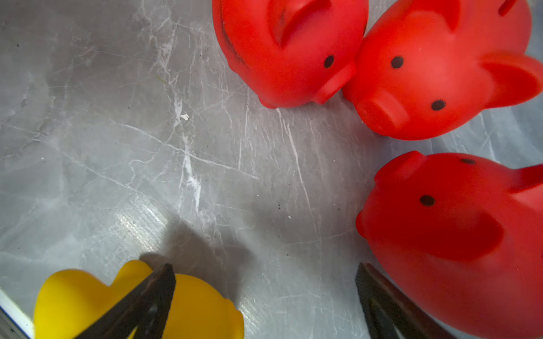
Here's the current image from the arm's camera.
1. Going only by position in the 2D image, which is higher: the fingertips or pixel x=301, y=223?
Pixel x=301, y=223
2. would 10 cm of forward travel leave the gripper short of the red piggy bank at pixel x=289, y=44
No
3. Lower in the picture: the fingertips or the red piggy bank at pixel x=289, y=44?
The fingertips
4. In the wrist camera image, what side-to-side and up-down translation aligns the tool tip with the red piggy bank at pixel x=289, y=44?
Right 1.3 cm and up 9.7 cm
